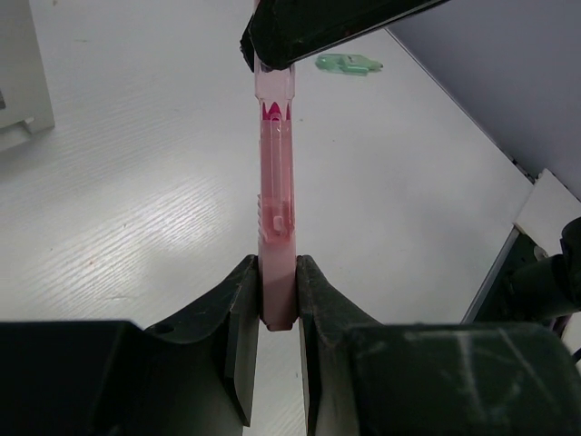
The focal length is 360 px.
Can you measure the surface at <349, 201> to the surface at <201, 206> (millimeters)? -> 159 mm.
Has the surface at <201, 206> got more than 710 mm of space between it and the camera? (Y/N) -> N.
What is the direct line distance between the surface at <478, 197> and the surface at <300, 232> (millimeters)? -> 292 mm.
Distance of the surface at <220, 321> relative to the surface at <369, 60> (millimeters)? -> 525 mm.
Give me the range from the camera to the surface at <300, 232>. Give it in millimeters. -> 337 mm.
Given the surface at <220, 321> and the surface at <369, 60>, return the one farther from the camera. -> The surface at <369, 60>.
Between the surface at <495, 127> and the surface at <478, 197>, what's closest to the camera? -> The surface at <478, 197>.
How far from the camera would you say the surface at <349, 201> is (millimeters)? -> 382 mm.
